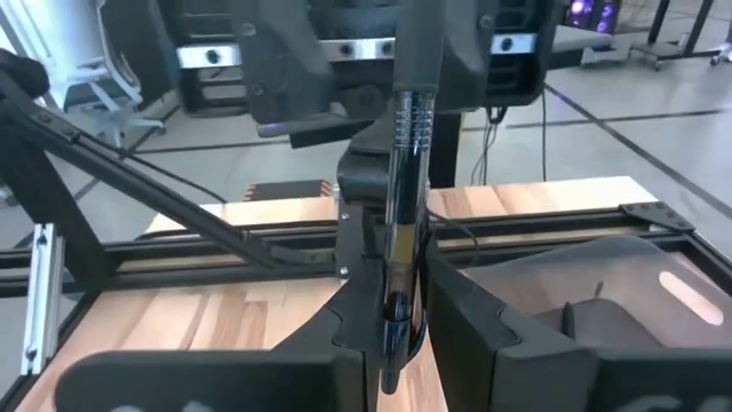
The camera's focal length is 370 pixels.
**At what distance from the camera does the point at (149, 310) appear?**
427 millimetres

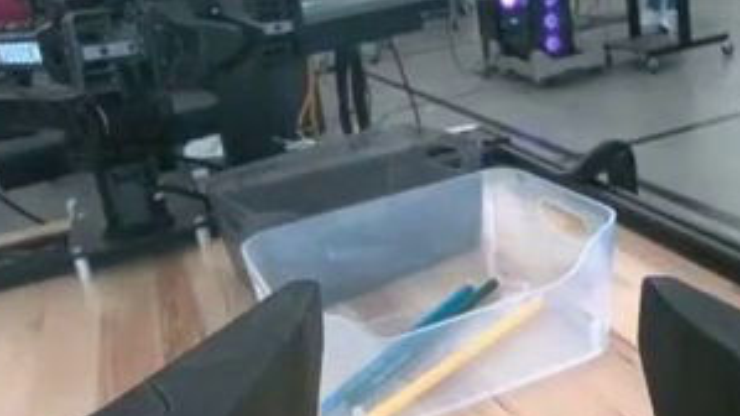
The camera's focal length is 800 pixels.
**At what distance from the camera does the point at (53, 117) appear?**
742 millimetres

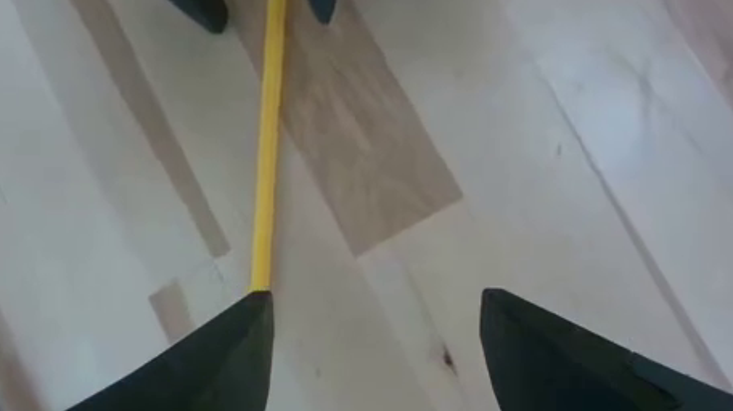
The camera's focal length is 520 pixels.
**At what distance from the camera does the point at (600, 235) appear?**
183 millimetres

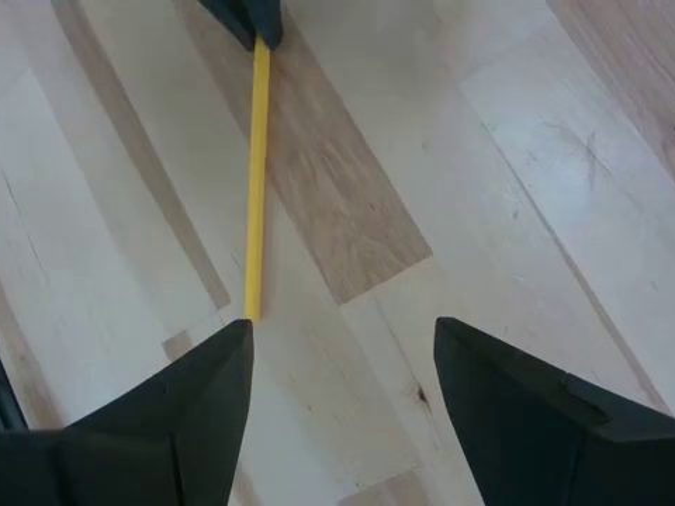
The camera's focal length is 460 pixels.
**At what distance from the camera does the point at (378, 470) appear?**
195 millimetres

